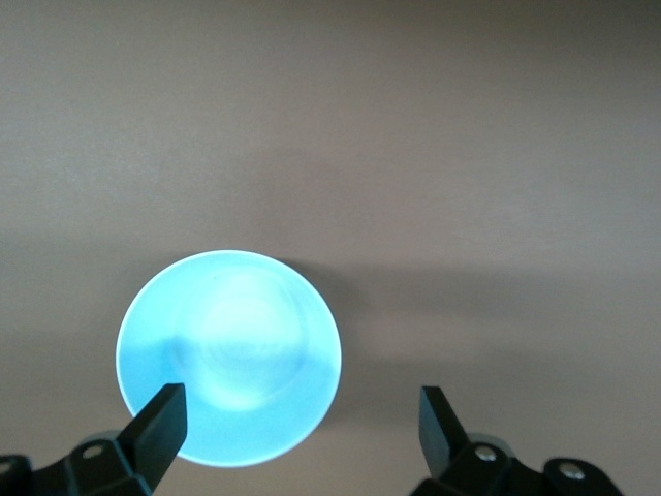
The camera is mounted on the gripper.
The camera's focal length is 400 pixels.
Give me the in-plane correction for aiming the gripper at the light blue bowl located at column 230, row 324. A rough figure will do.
Left 5cm, up 0cm
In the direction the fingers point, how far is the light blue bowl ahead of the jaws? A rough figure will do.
9cm
